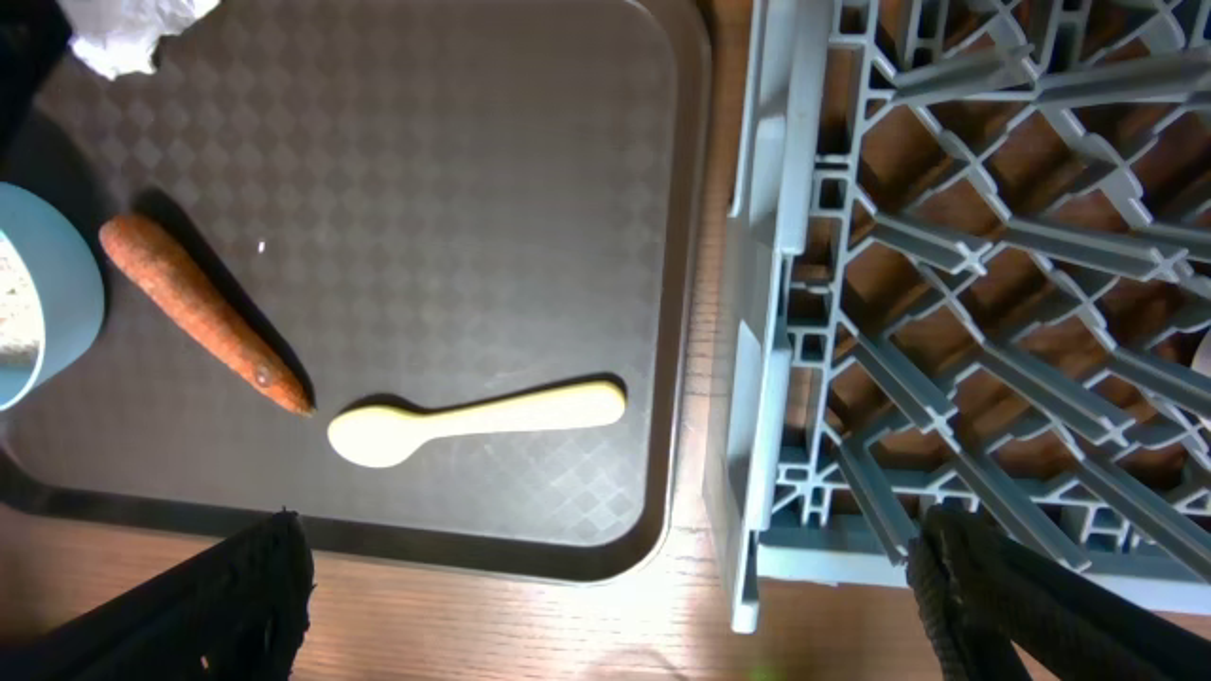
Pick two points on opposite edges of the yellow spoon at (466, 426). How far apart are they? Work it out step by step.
True size ≈ 15.8 cm
Edges: (330, 441), (624, 409)
Apparent size = √((624 − 330)² + (441 − 409)²) = 296 px
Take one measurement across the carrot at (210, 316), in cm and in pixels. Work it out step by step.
True size ≈ 2.3 cm
Edges: (191, 335), (226, 301)
Apparent size = √((226 − 191)² + (335 − 301)²) = 49 px
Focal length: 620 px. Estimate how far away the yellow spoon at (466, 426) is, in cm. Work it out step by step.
Depth = focal length × true size / apparent size = 620 × 15.8 / 296 = 33.1 cm
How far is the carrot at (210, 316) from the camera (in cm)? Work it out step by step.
Depth = focal length × true size / apparent size = 620 × 2.3 / 49 = 29.1 cm
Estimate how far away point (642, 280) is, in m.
0.287
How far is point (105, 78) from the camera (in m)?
0.287
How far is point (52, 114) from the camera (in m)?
0.296
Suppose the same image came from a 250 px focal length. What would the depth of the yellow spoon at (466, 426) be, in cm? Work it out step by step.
Depth = focal length × true size / apparent size = 250 × 15.8 / 296 = 13.3 cm
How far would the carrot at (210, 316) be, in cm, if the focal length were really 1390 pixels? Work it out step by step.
Depth = focal length × true size / apparent size = 1390 × 2.3 / 49 = 65.2 cm
